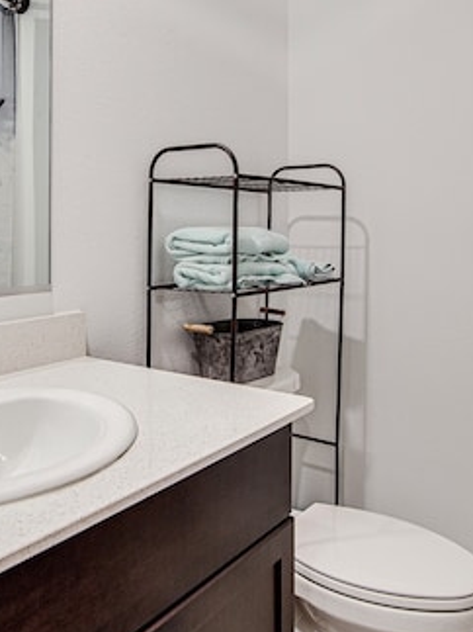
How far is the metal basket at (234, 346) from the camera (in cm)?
152.9
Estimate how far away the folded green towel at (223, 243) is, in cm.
144.9
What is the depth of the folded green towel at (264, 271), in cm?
145.1
